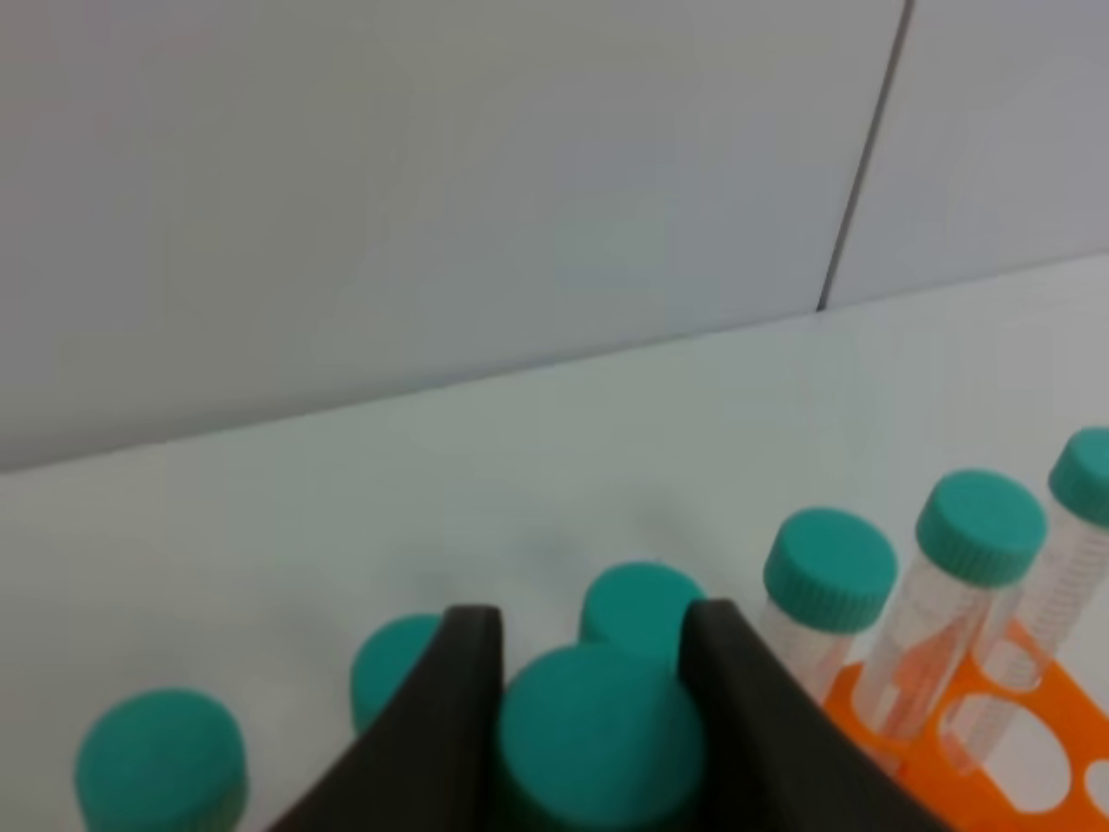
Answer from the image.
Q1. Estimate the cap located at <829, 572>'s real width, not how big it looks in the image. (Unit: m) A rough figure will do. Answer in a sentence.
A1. The real width of the cap located at <829, 572> is roughly 0.02 m.

